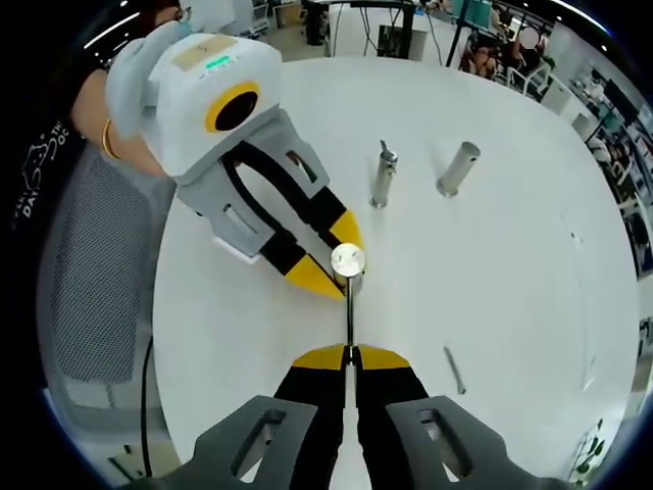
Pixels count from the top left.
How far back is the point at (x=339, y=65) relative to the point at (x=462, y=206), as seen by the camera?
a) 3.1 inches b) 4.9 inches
b) 4.9 inches
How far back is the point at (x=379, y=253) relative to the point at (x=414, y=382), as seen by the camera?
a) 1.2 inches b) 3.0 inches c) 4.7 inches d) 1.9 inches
c) 4.7 inches
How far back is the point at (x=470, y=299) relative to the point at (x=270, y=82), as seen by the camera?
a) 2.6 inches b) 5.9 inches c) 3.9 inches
c) 3.9 inches
